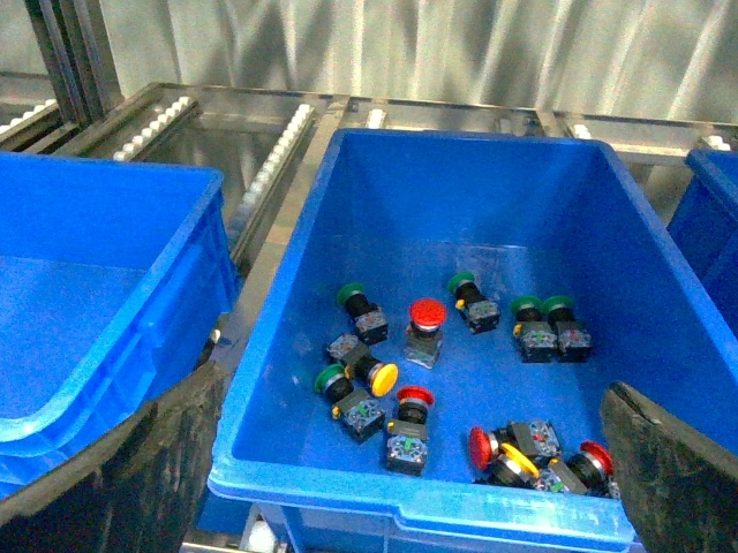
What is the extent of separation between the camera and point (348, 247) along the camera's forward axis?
2.208 feet

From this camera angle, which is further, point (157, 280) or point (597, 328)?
point (597, 328)

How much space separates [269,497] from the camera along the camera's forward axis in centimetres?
25.5

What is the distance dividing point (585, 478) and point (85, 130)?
101.3 cm

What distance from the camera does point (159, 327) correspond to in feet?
1.272

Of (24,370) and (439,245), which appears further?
(439,245)

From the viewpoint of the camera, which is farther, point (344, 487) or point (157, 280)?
point (157, 280)

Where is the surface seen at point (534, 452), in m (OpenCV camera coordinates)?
(0.141, 0.146, 0.392)

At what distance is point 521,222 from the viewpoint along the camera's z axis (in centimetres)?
68.1

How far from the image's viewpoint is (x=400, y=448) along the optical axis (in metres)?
0.409

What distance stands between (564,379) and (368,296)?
259mm

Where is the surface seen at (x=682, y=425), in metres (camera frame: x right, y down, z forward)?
(0.056, 0.026, 0.082)

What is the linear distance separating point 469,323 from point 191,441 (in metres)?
0.506

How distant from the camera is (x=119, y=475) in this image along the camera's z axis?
0.068 metres

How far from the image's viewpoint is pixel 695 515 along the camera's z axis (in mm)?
74

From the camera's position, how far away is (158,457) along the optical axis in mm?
73

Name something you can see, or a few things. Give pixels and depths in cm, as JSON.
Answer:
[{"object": "box", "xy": [70, 426], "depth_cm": 29.4}, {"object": "red cap", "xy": [427, 312], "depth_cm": 52.0}, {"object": "yellow cap", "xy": [384, 377], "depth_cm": 47.0}]

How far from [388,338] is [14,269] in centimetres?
53.5
